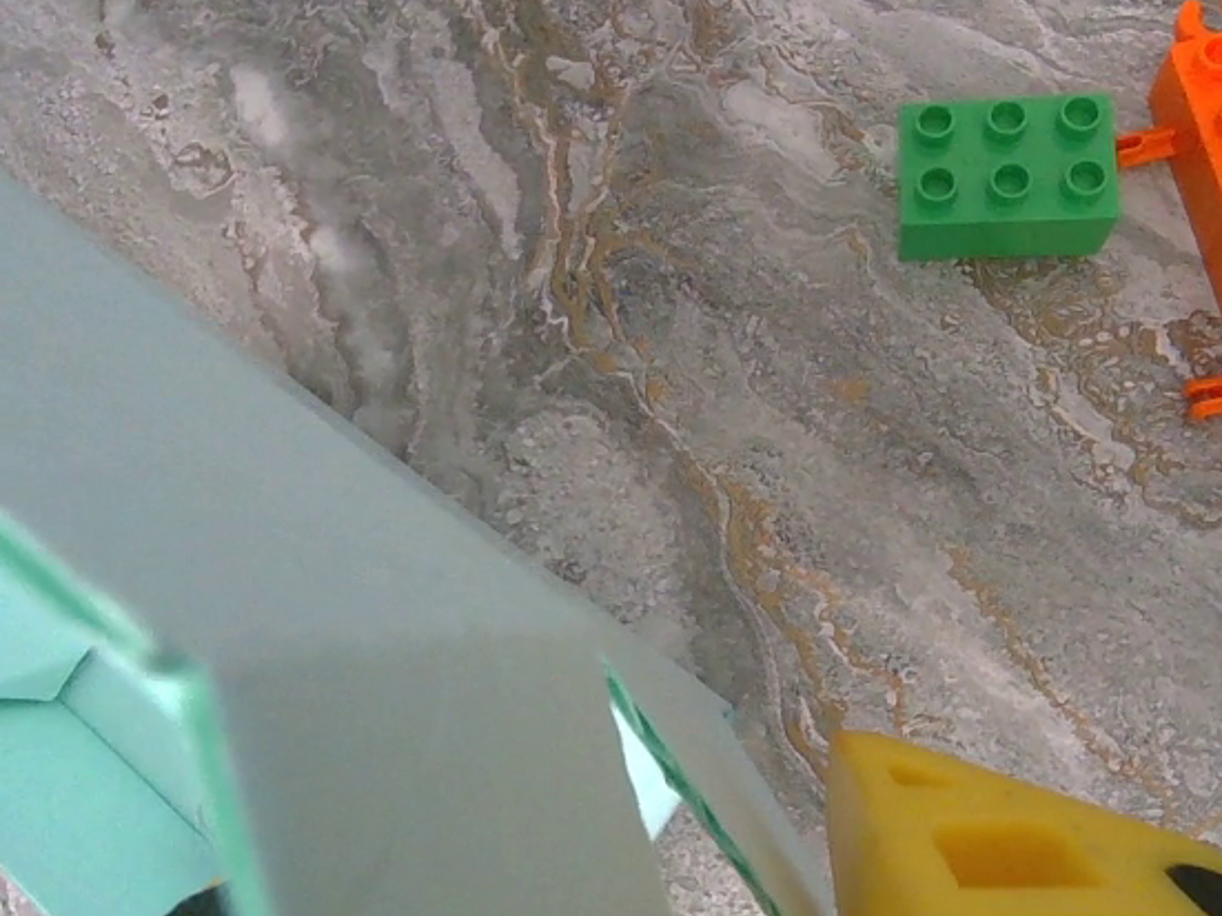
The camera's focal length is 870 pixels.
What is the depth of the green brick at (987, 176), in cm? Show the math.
Actual size ≈ 4.7 cm
Edges: (899, 179), (1116, 173)
Apparent size = √((1116 - 899)² + (179 - 173)²) = 217 px
Depth = focal length × actual size / apparent size = 870 × 4.7 / 217 = 18.8 cm
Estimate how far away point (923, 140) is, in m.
0.20
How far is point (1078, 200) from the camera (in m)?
0.19
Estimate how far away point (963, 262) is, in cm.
21.3
